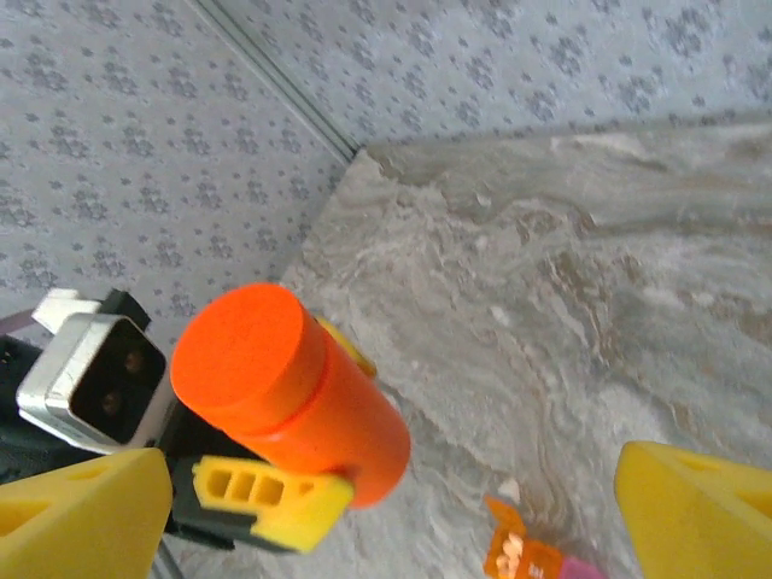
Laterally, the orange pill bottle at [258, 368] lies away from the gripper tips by 0.042m left.
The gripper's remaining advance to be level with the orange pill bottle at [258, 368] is 0.055m.
